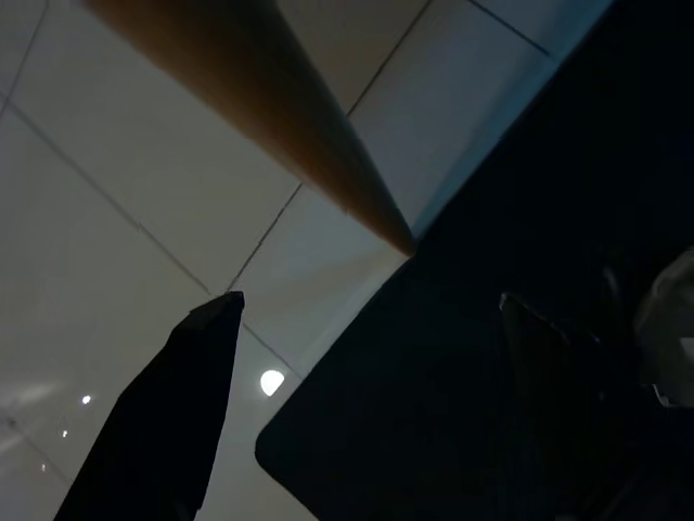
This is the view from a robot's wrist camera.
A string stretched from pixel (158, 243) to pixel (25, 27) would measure 501 millimetres.
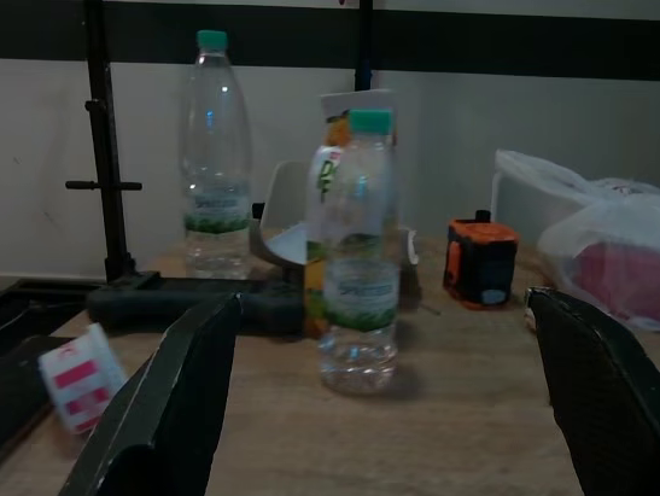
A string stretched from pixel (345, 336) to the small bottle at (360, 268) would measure 55 millimetres.
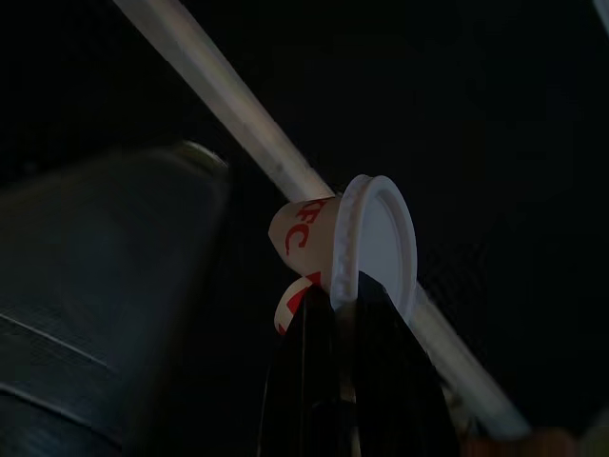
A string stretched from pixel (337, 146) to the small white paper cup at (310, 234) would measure 404 millimetres.
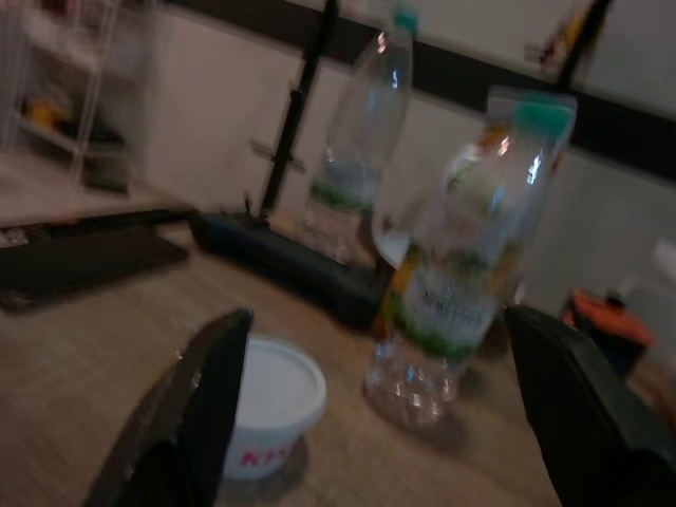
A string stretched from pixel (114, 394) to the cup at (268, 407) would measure 94 millimetres.
